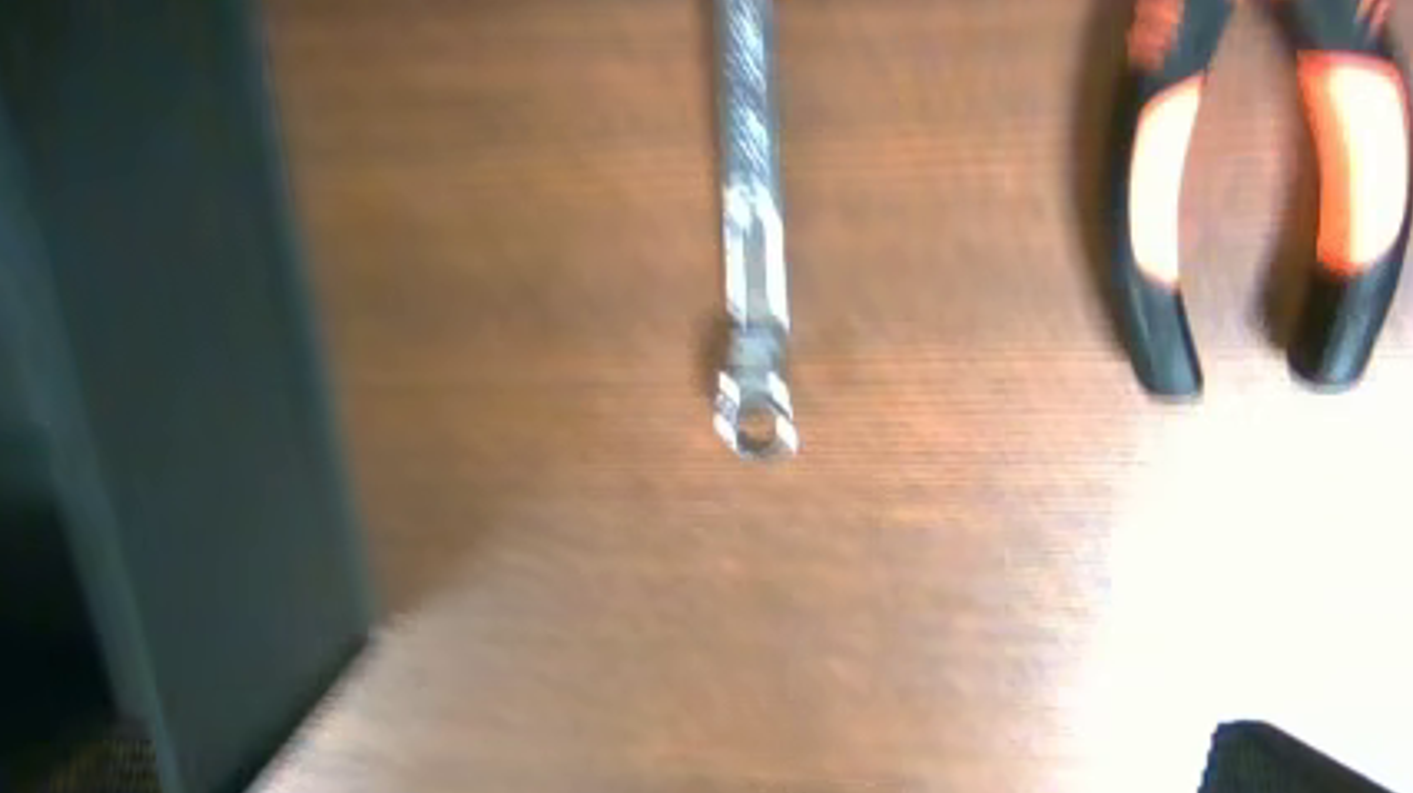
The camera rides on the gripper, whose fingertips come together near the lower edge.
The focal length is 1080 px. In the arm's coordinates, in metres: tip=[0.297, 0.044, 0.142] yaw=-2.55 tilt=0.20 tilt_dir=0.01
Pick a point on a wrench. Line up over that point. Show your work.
Wrench: at (757, 426)
Going straight down, the gripper lands at: (796, 320)
Error right in the picture ~ -0.007 m
Error up in the picture ~ -0.025 m
Picture right, in the arm's axes = (cos(yaw), sin(yaw)) = (cos(-2.55), sin(-2.55)) = (-0.830, -0.558)
Picture up, in the arm's axes = (-sin(yaw), cos(yaw)) = (0.558, -0.830)
Move = error right * picture right + error up * picture up = -0.007 * (-0.830, -0.558) + (-0.025) * (0.558, -0.830) = (-0.008, 0.025) m
Target = tip + move = (0.297, 0.044) + (-0.008, 0.025) = (0.289, 0.069) m
Distance to move = sqrt((-0.008)**2 + 0.025**2) = 0.026 m
Lined up already (within 0.02 m)? 0.026 >= 0.02, so no
